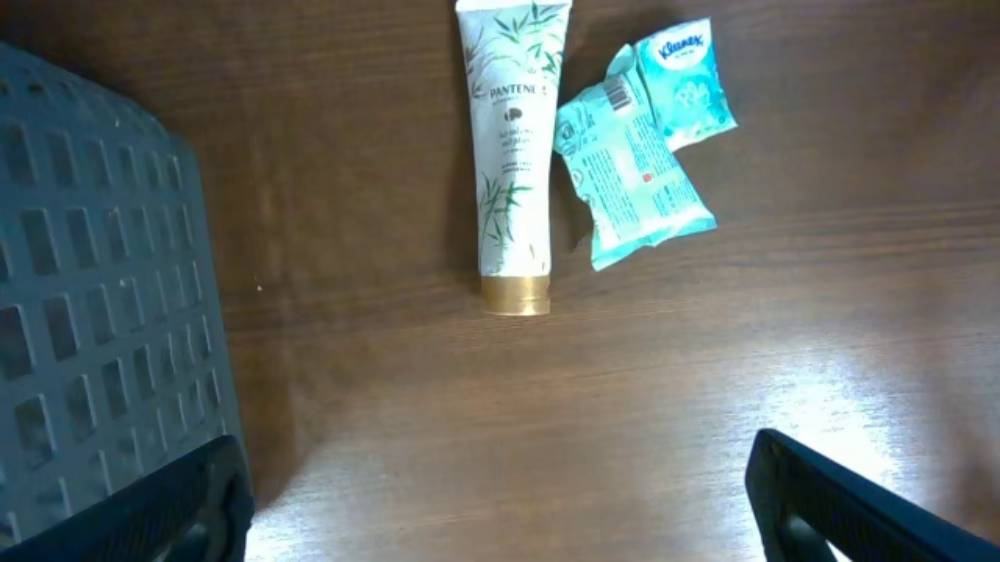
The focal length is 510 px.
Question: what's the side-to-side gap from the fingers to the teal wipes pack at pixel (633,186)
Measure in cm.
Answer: My estimate is 8.5 cm to the right.

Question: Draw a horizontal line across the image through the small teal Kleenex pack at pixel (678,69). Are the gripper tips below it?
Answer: Yes.

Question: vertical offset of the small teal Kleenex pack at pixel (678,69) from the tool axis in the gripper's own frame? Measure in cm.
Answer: It's 5.2 cm up.

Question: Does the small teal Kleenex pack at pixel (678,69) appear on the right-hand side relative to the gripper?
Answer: Yes.

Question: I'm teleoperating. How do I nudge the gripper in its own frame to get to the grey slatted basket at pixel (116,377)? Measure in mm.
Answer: Go 185 mm to the left, 76 mm down and 126 mm forward.

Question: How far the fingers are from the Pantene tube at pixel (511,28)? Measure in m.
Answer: About 0.305 m.

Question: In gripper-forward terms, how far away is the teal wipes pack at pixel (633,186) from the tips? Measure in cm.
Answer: About 25.0 cm, forward only.

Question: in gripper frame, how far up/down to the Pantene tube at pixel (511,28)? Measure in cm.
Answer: The up/down offset of the Pantene tube at pixel (511,28) from the tool axis, in the gripper's frame, is 7.5 cm up.

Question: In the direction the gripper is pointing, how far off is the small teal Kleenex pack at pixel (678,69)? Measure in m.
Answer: 0.278 m or so.

